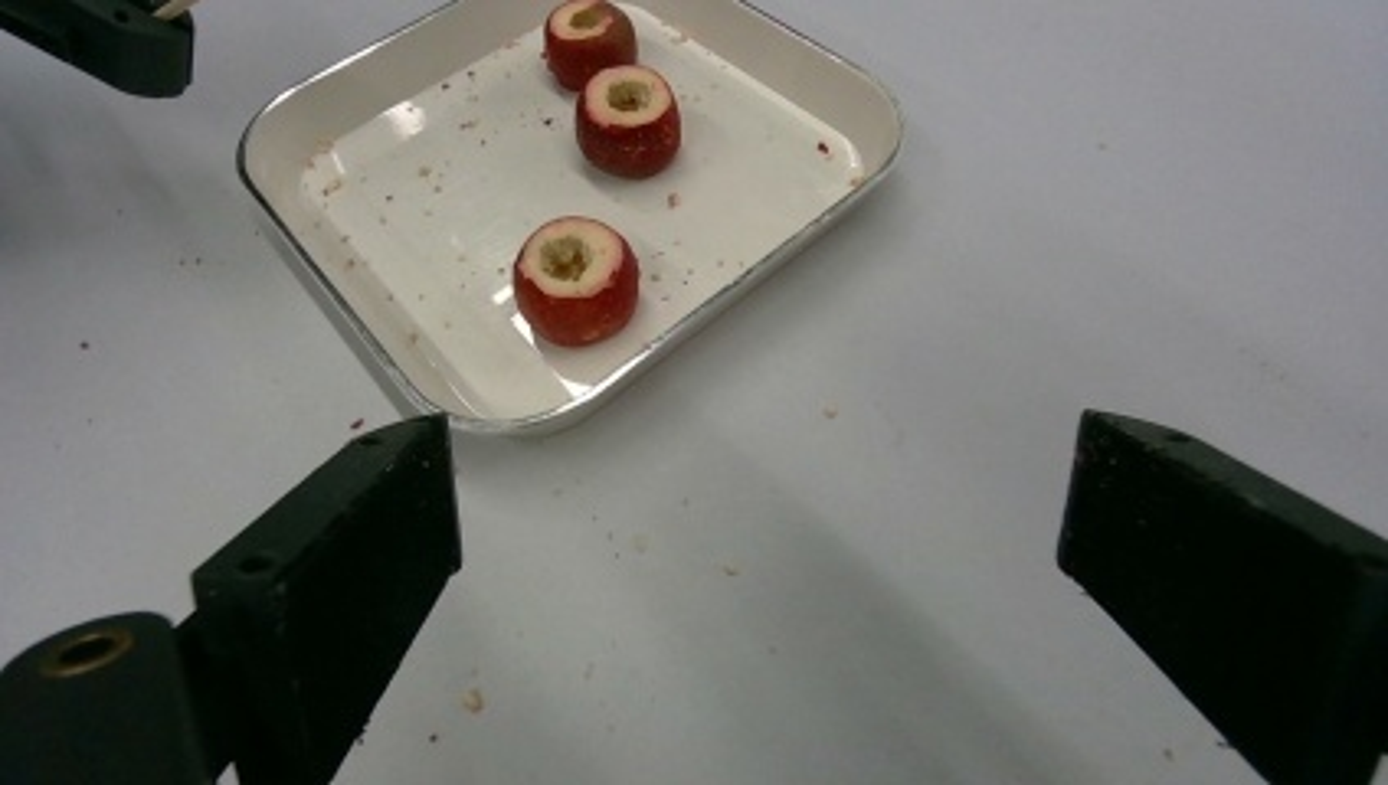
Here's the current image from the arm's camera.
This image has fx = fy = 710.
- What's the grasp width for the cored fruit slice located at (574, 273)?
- ~0.028 m
